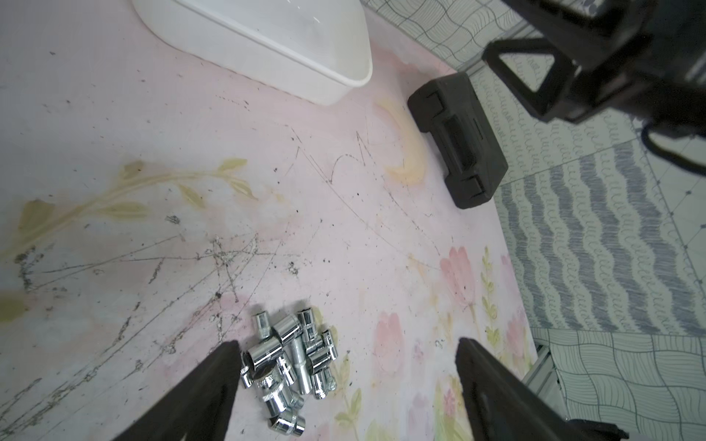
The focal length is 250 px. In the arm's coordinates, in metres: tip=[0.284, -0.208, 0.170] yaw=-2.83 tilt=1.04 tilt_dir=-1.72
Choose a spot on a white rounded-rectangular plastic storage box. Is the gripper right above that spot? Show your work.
White rounded-rectangular plastic storage box: pixel (263, 40)
Where the gripper would land: (242, 342)
Offset right in the image ≈ -0.041 m, after correcting for the viewing angle (in raw pixels, the point is right of the landing spot)
Offset up in the image ≈ 0.225 m
Image right, in the arm's axes = (cos(yaw), sin(yaw)) = (cos(-2.83), sin(-2.83)) = (-0.952, -0.307)
Image up, in the arm's axes = (-sin(yaw), cos(yaw)) = (0.307, -0.952)
Move = offset right × image right + offset up × image up = -0.041 × (-0.952, -0.307) + 0.225 × (0.307, -0.952) = (0.108, -0.202) m
Goal = tip + move = (0.284, -0.208) + (0.108, -0.202) = (0.392, -0.410) m
Length of the move = √(0.108² + (-0.202)²) = 0.229 m
Lined up (within 0.02 m)? 0.229 ≥ 0.02, so no
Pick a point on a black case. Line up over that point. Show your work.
Black case: pixel (445, 104)
Where the gripper would land: (242, 342)
Offset right in the image ≈ 0.256 m
Offset up in the image ≈ 0.339 m
Image right, in the arm's axes = (cos(yaw), sin(yaw)) = (cos(-2.83), sin(-2.83)) = (-0.952, -0.307)
Image up, in the arm's axes = (-sin(yaw), cos(yaw)) = (0.307, -0.952)
Move = offset right × image right + offset up × image up = 0.256 × (-0.952, -0.307) + 0.339 × (0.307, -0.952) = (-0.140, -0.401) m
Goal = tip + move = (0.284, -0.208) + (-0.140, -0.401) = (0.144, -0.609) m
Length of the move = √((-0.140)² + (-0.401)²) = 0.425 m
Lined up before moving (within 0.02 m)? 0.425 ≥ 0.02, so no
